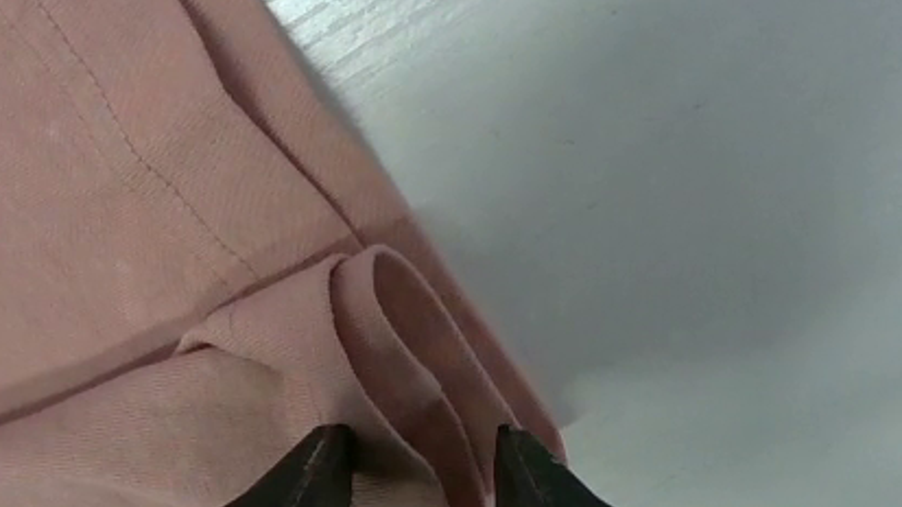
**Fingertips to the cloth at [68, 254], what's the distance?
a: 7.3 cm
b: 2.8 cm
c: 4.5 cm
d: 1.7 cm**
a

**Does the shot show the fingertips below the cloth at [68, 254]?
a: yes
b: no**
a

